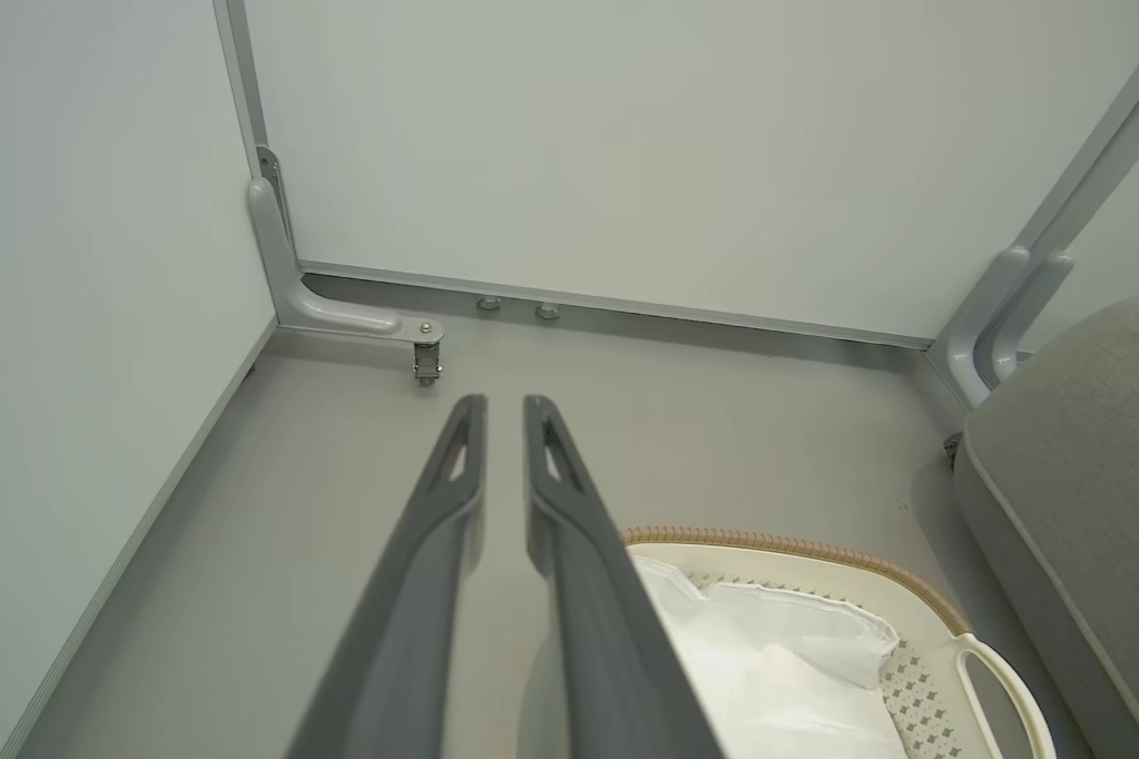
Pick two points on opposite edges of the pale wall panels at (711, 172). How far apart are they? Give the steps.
Physical size ≈ 92.7 cm
Edges: (284, 172), (1062, 172)
Size in pixels = 1062 − 284 = 778 px
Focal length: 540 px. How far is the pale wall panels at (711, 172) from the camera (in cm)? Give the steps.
Distance from the camera = focal length × physical size / size in pixels = 540 × 92.7 / 778 = 64.3 cm
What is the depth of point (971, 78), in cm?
54.2
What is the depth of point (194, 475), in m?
0.59
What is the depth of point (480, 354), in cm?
77.6
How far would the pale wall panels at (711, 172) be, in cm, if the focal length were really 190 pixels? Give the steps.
Distance from the camera = focal length × physical size / size in pixels = 190 × 92.7 / 778 = 22.6 cm
